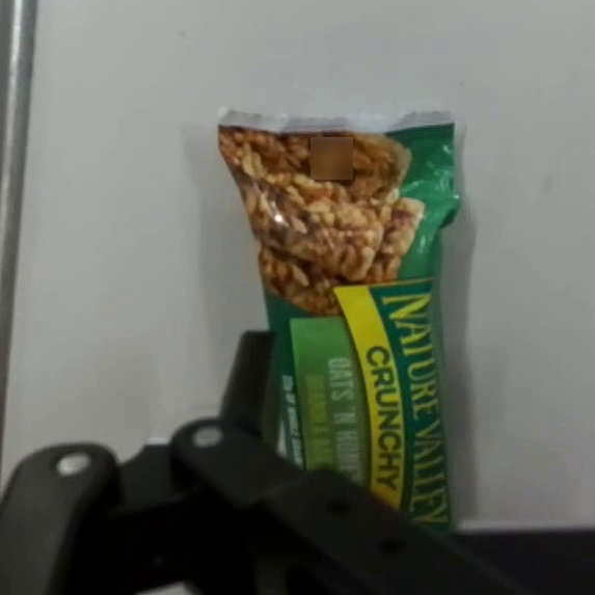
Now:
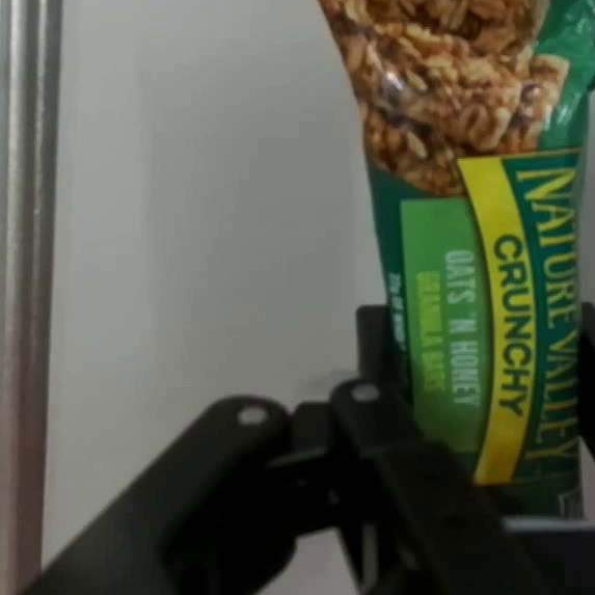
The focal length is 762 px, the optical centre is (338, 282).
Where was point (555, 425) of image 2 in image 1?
moved
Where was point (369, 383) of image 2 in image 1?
on the gripper
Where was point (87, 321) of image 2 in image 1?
hidden
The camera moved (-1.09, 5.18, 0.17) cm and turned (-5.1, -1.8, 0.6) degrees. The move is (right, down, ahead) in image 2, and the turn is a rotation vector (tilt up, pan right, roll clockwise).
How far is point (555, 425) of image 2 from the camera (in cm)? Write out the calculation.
In image 1: it moved, so can't triangulate
Estimated depth ≈ 15.2 cm
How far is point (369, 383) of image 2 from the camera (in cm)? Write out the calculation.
In image 1: it moves with the camera, so can't triangulate
Estimated depth ≈ 12.9 cm
